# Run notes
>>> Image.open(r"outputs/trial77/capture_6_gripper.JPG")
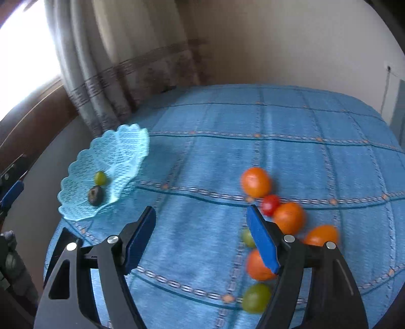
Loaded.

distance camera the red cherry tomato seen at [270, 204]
0.16 m
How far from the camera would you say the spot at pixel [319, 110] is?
0.28 m
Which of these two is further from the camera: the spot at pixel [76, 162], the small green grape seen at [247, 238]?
the spot at pixel [76, 162]
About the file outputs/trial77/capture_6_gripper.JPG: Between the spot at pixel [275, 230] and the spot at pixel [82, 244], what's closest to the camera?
the spot at pixel [275, 230]
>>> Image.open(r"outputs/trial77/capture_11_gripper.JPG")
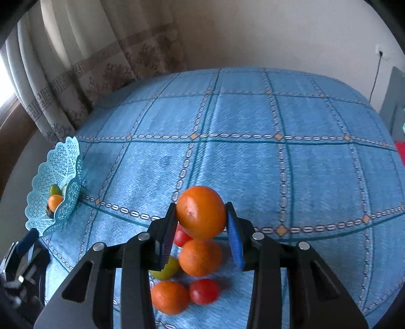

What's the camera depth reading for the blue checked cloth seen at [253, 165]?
0.19 m
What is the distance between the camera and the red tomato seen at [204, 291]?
0.10 m
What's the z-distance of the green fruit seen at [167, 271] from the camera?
0.12 m
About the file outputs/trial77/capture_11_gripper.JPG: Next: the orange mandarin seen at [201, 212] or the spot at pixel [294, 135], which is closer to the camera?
the orange mandarin seen at [201, 212]
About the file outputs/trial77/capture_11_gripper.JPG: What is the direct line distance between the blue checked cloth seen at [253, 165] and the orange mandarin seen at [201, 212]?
0.11 m
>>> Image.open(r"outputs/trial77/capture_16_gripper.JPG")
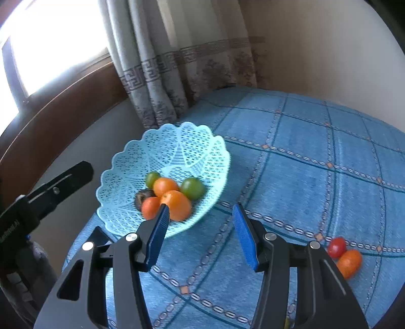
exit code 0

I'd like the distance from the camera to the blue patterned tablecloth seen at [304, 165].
0.22 m
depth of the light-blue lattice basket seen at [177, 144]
0.29 m
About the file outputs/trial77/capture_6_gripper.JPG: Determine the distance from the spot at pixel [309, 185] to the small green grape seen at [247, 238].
0.12 m
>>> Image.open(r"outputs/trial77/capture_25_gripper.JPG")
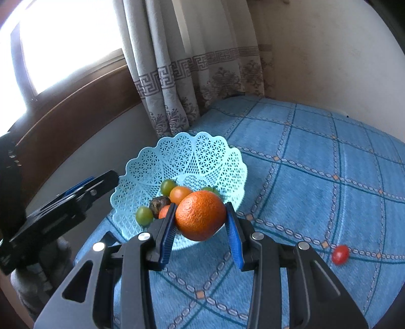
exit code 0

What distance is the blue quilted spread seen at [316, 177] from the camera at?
0.22 m
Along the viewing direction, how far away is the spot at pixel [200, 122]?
0.39 m
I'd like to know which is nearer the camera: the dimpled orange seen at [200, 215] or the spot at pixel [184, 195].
the dimpled orange seen at [200, 215]
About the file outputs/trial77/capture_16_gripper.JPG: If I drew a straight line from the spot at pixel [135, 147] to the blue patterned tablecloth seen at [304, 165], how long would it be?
0.31 m
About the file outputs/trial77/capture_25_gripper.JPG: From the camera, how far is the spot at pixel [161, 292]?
0.15 m
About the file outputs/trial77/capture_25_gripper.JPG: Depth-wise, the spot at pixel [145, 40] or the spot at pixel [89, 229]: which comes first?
the spot at pixel [145, 40]
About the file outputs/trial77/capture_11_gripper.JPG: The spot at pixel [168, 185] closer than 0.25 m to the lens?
yes
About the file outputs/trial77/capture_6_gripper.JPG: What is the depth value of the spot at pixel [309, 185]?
0.18 m
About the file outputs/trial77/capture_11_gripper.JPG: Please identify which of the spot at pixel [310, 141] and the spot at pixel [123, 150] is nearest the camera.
the spot at pixel [310, 141]
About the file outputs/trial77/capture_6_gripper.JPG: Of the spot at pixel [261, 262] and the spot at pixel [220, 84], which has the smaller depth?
the spot at pixel [261, 262]
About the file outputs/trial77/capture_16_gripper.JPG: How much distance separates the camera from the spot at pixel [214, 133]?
0.32 m
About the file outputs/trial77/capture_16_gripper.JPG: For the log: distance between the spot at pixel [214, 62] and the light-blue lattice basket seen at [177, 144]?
0.40 m
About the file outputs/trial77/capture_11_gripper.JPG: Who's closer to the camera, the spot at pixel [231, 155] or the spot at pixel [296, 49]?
the spot at pixel [231, 155]
